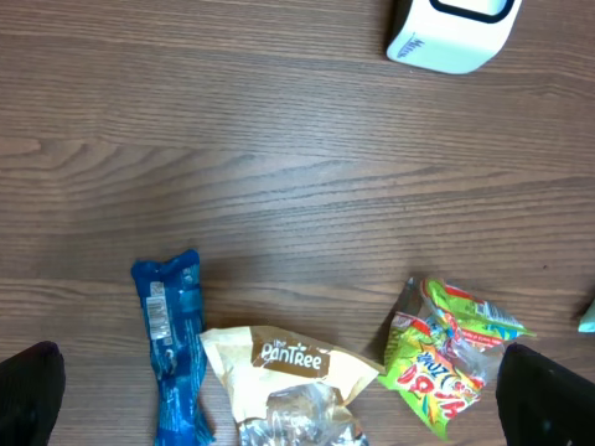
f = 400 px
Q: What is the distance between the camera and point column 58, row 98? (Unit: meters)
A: 0.342
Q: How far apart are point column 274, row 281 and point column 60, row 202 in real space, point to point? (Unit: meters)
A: 0.206
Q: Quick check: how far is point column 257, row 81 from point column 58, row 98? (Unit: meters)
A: 0.175
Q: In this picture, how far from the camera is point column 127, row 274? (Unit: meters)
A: 0.360
